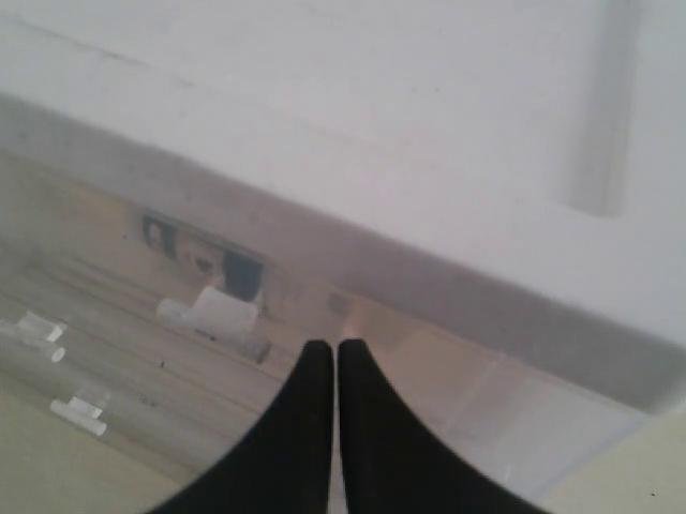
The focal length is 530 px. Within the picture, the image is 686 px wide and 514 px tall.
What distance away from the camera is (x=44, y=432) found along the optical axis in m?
0.28

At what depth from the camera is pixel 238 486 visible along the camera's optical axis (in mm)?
65

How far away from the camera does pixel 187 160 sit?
9.1 centimetres

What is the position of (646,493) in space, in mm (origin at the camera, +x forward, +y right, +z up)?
(287, 165, -140)

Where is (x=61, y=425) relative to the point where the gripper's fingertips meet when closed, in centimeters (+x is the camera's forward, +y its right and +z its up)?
(16.4, -14.8, -7.1)

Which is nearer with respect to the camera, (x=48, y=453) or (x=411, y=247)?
(x=411, y=247)

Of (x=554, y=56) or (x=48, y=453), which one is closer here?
(x=554, y=56)

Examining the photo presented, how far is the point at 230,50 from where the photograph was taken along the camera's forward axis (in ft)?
0.39

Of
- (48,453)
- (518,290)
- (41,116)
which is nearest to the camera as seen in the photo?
(518,290)

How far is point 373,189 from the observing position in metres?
0.08

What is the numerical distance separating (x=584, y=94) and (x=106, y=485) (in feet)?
0.91

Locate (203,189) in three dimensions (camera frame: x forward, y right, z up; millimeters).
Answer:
(93, -24, 8)

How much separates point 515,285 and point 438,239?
0.040 ft

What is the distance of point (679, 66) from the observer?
0.12 meters

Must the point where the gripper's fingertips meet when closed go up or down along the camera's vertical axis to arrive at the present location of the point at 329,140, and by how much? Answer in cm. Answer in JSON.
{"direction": "up", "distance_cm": 4.9}

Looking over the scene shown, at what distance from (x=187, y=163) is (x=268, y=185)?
1.5 centimetres

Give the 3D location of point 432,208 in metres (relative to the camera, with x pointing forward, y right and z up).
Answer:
(0.080, 0.014, 0.004)

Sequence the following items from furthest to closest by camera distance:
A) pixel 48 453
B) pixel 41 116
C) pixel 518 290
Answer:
pixel 48 453, pixel 41 116, pixel 518 290

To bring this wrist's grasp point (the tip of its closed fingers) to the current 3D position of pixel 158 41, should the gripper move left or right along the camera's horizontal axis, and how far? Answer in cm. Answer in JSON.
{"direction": "left", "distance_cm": 4.0}

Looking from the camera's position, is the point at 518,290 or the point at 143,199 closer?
the point at 518,290

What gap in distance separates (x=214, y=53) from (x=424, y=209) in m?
0.07

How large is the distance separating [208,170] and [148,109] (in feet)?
0.06

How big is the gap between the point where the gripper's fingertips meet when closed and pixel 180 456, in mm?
189

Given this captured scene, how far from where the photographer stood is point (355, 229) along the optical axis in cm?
8.0

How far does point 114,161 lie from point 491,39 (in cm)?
8.9

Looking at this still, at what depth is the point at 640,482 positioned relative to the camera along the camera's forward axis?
0.953 feet

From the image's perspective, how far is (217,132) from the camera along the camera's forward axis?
0.09 metres
